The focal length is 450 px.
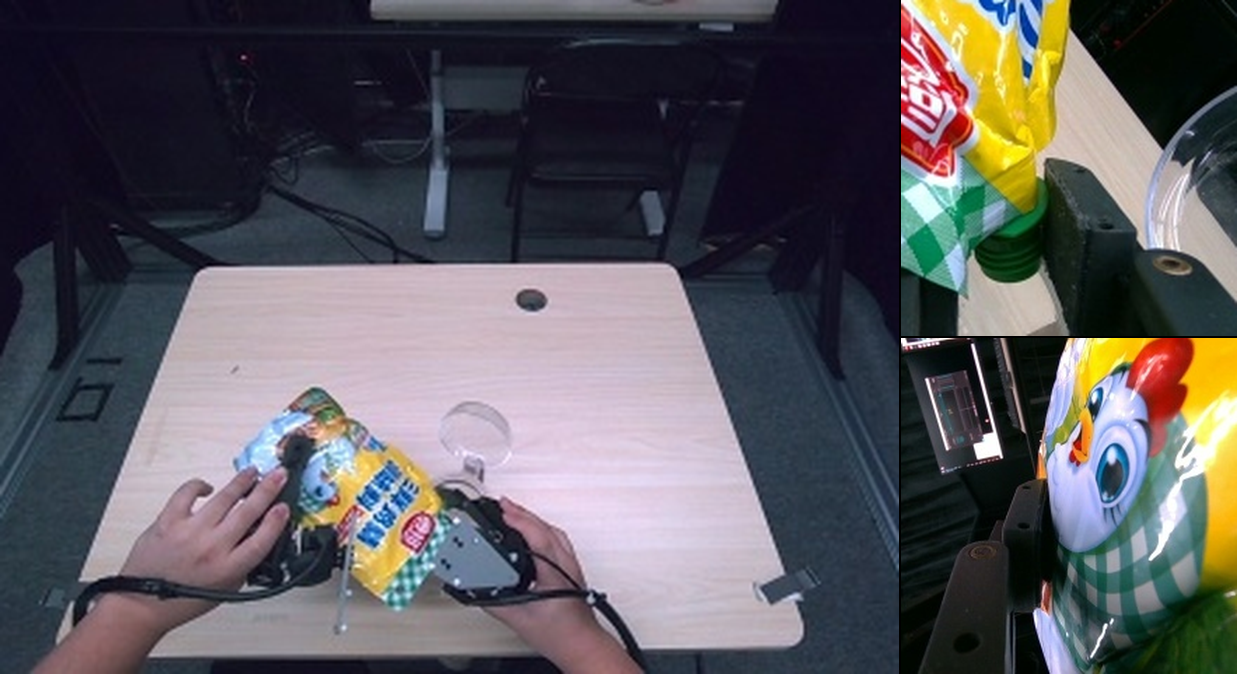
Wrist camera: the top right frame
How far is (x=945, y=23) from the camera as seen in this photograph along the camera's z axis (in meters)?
0.065

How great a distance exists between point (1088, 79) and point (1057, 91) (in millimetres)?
98

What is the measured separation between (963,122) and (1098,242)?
0.030m

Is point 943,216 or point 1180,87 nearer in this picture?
point 943,216

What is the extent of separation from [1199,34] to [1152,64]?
20.3cm

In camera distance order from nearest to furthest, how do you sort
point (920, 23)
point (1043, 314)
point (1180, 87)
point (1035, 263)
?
point (920, 23) → point (1035, 263) → point (1043, 314) → point (1180, 87)

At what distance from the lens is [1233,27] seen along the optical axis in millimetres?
1188

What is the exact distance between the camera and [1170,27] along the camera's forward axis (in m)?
1.956

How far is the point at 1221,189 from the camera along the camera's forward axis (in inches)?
5.74

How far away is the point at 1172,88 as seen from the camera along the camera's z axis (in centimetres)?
193.8

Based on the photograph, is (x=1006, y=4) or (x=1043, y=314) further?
(x=1043, y=314)

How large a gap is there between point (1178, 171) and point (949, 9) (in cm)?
9.4

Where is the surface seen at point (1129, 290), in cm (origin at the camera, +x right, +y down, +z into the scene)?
(0.9, 2.0, 7.7)

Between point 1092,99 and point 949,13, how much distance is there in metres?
0.442

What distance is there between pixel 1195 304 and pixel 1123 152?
16.17 inches

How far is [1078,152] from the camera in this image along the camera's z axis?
39.9cm

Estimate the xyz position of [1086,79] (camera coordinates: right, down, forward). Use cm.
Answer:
(1.7, -10.3, 53.1)

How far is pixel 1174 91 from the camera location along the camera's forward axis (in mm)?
1936

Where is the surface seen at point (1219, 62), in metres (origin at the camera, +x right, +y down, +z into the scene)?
(0.550, -0.400, 1.857)

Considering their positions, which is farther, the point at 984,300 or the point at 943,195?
the point at 984,300

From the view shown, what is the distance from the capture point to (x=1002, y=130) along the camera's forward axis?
0.078 m

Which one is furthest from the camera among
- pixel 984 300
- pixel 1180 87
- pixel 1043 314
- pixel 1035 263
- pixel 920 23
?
pixel 1180 87

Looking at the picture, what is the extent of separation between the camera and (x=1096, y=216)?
81 mm
